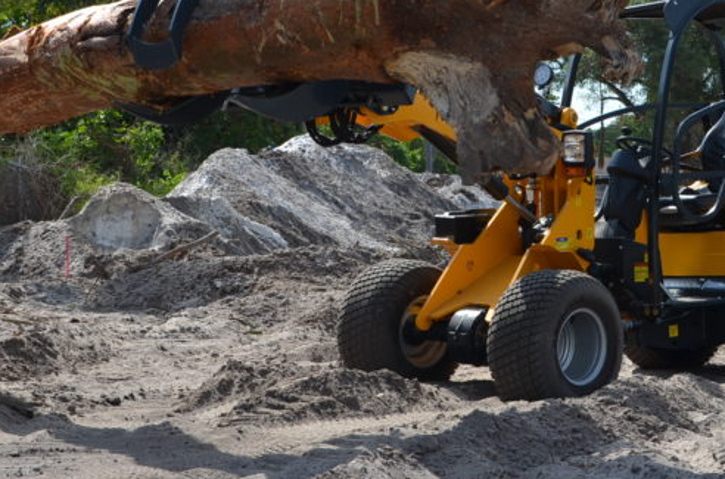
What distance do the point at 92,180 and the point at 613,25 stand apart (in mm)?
18983

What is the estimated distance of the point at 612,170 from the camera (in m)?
8.00

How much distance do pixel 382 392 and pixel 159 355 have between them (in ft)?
10.8

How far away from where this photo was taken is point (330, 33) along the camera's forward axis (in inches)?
222

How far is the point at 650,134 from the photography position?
8.77m

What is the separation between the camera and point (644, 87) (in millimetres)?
33804

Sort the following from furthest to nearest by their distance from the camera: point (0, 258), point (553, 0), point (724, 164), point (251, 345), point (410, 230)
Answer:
point (410, 230)
point (0, 258)
point (251, 345)
point (724, 164)
point (553, 0)

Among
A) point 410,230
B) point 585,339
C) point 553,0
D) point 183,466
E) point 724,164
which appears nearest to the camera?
point 553,0

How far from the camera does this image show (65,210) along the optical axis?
20834 millimetres

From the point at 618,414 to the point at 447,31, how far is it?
7.65 feet

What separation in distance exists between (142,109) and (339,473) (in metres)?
2.16

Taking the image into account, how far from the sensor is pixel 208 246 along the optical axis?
1708 centimetres

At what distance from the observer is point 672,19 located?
7.91 m

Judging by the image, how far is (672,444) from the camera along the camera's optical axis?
20.7 ft

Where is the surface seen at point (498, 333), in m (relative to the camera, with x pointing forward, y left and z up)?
(7.07, -0.73, -0.50)

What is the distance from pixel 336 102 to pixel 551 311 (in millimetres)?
1733

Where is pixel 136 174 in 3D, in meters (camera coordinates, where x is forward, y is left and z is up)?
(27.82, 4.61, 1.34)

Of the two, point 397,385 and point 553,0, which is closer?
point 553,0

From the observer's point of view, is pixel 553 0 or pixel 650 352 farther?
pixel 650 352

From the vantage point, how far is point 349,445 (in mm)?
6253

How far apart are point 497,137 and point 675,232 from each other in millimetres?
3434

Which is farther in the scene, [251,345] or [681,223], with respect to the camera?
[251,345]

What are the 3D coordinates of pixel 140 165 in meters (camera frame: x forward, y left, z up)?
(27.91, 4.53, 1.53)
